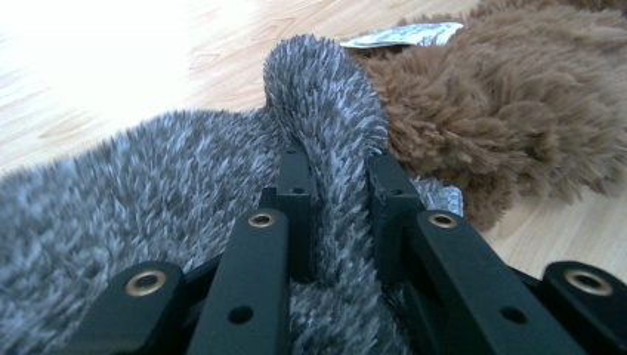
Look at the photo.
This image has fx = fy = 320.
Need to know if the spot at pixel <570, 271> is further from the camera than the long grey-flecked plush ear located at <326, 133>.
Options: Yes | No
No
Quick one: depth of the spot at pixel <126, 102>?
Options: 0.39 metres | 0.26 metres
0.26 metres
Depth check: is the spot at pixel <295, 218> in front of the spot at pixel <175, 255> from the camera's point of view?
Options: No | Yes
Yes
